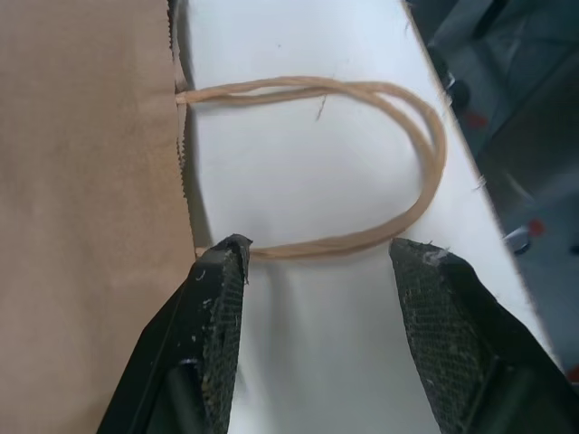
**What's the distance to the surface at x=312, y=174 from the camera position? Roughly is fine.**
Around 0.14 m.

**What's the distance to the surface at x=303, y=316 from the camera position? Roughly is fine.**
Around 0.13 m.

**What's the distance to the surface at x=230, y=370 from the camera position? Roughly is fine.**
Around 0.08 m.

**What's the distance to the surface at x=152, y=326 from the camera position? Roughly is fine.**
Around 0.07 m.

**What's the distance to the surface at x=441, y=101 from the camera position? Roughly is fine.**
Around 0.13 m.

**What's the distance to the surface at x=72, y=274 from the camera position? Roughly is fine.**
Around 0.12 m.

